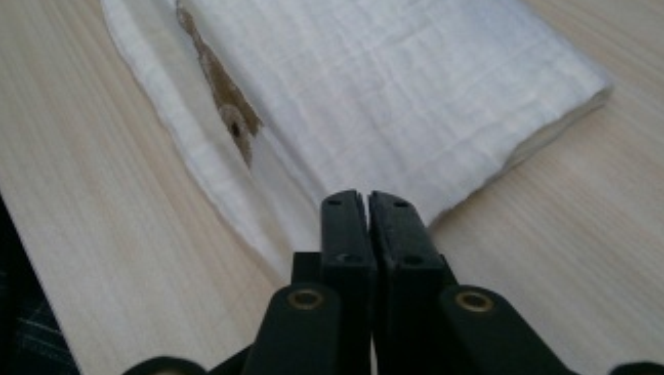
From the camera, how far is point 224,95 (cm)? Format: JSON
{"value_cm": 17.4}
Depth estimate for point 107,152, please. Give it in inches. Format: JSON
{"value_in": 6.5}
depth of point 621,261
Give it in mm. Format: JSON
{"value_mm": 137}
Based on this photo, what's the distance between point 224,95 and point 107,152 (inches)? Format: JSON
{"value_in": 1.9}
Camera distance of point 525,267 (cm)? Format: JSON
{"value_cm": 13.7}
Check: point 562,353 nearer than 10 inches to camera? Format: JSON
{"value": true}
